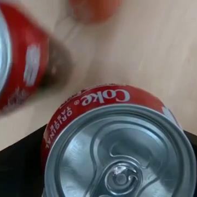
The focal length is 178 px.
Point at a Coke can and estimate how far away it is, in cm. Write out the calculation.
Location: (117, 143)
Endpoints: (42, 140), (188, 140)
Span in pixels = 188 - 42 = 146 px
Real span ≈ 6.1 cm
Distance from the camera = focal length · real span / span in pixels = 178 · 6.1 / 146 = 7.4 cm
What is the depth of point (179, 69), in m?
0.19
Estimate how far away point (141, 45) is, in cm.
18.4
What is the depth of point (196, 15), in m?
0.18
